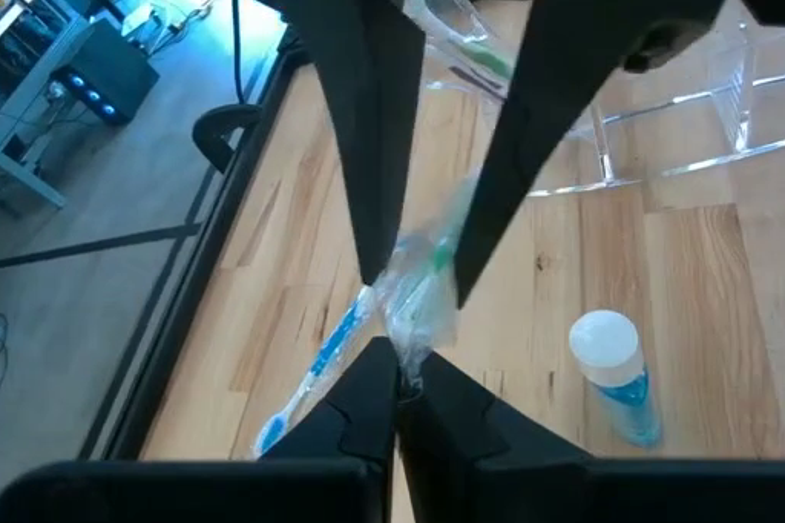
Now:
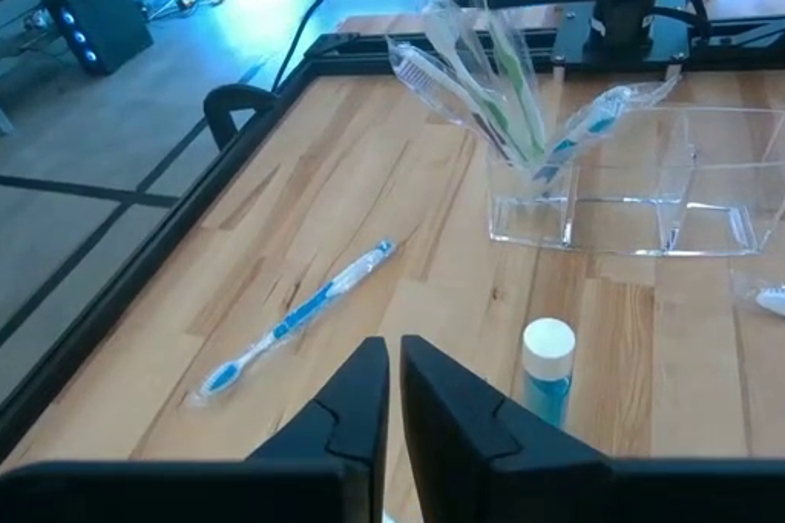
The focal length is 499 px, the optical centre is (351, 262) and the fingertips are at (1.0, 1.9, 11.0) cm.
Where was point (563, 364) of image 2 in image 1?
[631, 365]
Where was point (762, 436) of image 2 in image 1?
out of view
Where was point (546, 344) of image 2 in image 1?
[601, 348]
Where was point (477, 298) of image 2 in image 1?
[520, 274]
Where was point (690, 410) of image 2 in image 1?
out of view
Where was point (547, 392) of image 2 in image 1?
[622, 401]
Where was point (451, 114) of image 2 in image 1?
[427, 77]
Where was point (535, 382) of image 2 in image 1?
[602, 389]
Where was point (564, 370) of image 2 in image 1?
[636, 369]
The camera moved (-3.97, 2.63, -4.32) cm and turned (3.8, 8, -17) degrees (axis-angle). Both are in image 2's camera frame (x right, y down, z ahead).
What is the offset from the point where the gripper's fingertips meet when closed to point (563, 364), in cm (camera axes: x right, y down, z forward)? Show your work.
Match in image 1: (631, 365)
Lens distortion: small
With the camera's turn undone = (631, 365) rotated by (-3.8, -8, 17) degrees = (507, 457)
Parallax in y = 457 - 364 = 93 px
Pixels from centre = 457 - 262 = 195 px
Depth = (focal length * move down - pixels from centre * move ahead) / parallax = (499 * 2.63 - 195 * (-4.32)) / 93 = (1312.37 - (-842.4)) / 93 = 2154.77 / 93 = 23.2 cm
Right of the camera = (x - centre x) * depth / focal length = (563 - 351) * 23.2 / 499 = 9.9 cm
Down from the camera = (y - centre y) * depth / focal length = (364 - 262) * 23.2 / 499 = 4.7 cm
From the fingertips = (right, down, depth) - fingertips = (9.9, 4.7, 23.2) - (1.0, 1.9, 11.0) = (8.9, 2.8, 12.2) cm
Would the fingertips close on that exact spot? no
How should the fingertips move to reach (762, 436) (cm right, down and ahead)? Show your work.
Match in image 1: out of view, so can't triangulate
Estimated depth ≈ 26.1 cm
Right of the camera ≈ 21.9 cm
Down from the camera ≈ 9.2 cm
From the fingertips = (right, down, depth) - fingertips = (21.9, 9.2, 26.1) - (1.0, 1.9, 11.0) = (20.9, 7.3, 15.1) cm
Would the fingertips close on that exact spot? no
